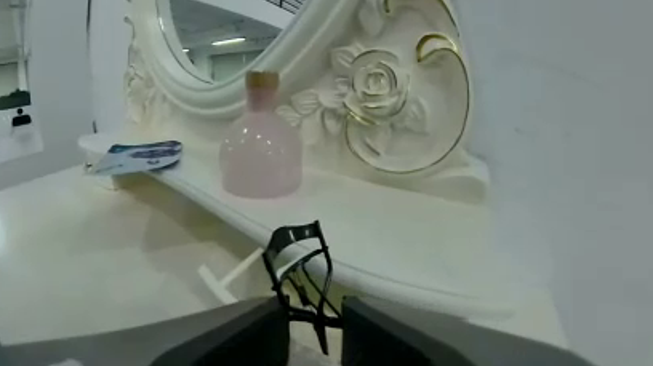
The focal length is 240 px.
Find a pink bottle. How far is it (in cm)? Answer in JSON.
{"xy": [260, 146], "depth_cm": 19.6}
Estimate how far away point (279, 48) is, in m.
0.243
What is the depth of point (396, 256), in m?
0.143
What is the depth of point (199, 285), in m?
0.216
